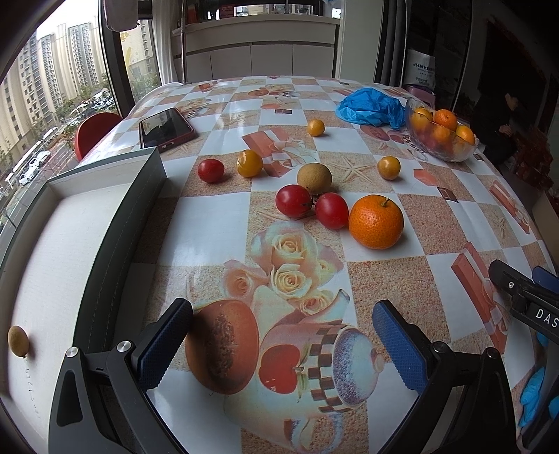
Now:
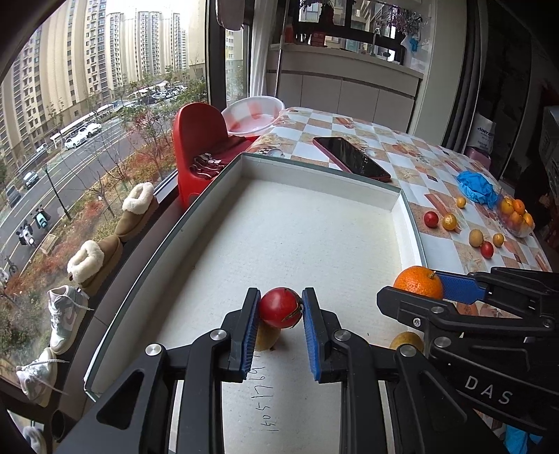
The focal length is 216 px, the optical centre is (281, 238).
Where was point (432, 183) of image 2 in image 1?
[278, 117]
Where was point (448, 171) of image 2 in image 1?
[329, 99]
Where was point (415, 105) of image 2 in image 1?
[336, 52]
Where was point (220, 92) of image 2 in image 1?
[124, 94]
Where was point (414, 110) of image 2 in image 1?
[336, 57]
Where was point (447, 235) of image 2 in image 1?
[243, 186]
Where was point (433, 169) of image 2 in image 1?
[296, 102]
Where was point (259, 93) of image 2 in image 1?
[169, 80]
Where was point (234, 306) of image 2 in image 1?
[21, 315]
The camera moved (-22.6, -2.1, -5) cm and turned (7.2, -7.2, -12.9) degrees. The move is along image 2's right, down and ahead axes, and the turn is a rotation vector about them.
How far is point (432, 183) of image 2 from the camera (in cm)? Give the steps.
Same point in image 1: (278, 117)
Lens distortion: too large to triangulate
Depth ~ 32.8 cm
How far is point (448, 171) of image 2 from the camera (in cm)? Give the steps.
Same point in image 1: (329, 99)
Lens distortion: too large to triangulate
Depth ~ 39.0 cm
